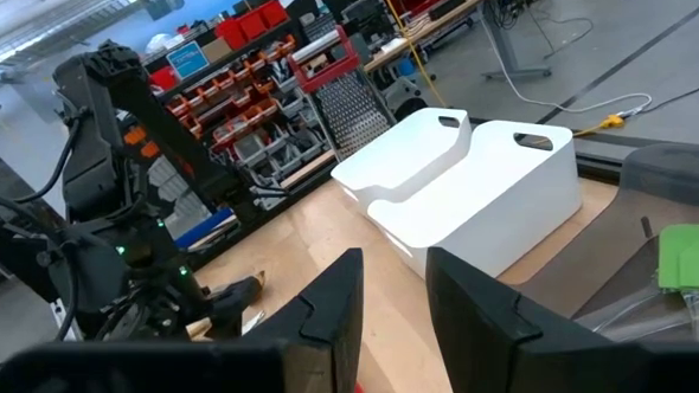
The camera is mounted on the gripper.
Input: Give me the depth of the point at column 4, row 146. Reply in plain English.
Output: From where the picture was taken, the point at column 4, row 146 is about 13.0 feet away.
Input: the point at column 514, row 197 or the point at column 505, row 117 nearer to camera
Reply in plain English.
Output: From the camera's viewpoint, the closer of the point at column 514, row 197 and the point at column 505, row 117 is the point at column 514, row 197.
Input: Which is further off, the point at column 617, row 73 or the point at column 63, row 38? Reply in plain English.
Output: From the camera's viewpoint, the farther of the point at column 617, row 73 and the point at column 63, row 38 is the point at column 63, row 38.
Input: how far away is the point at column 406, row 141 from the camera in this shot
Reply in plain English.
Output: The estimated depth of the point at column 406, row 141 from the camera is 2.0 feet.
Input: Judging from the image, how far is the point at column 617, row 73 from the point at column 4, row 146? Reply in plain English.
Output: The real-world distance between the point at column 617, row 73 and the point at column 4, row 146 is approximately 17.9 feet.
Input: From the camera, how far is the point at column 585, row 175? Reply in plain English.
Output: The camera is separated from the point at column 585, row 175 by 1.4 feet.
